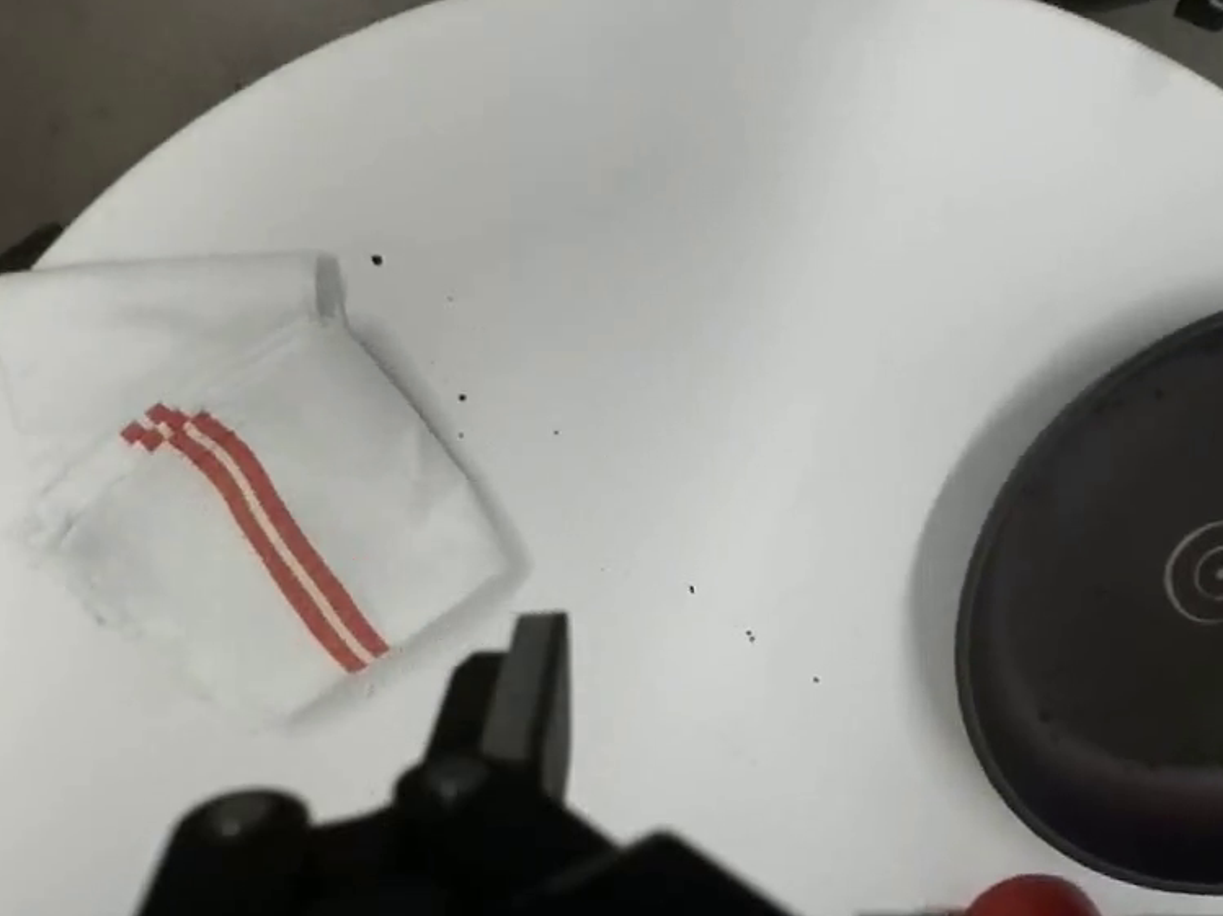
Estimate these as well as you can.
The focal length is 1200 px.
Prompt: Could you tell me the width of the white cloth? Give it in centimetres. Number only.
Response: 18.0

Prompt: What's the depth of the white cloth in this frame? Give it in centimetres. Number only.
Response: 55.4

